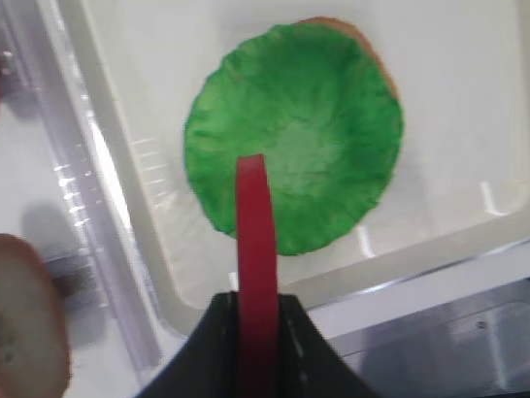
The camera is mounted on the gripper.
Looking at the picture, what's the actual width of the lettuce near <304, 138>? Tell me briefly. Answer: 119 mm or so.
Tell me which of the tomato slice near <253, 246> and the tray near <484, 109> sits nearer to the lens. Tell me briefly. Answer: That would be the tomato slice.
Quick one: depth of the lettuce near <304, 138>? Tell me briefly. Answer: Depth: 259 mm.
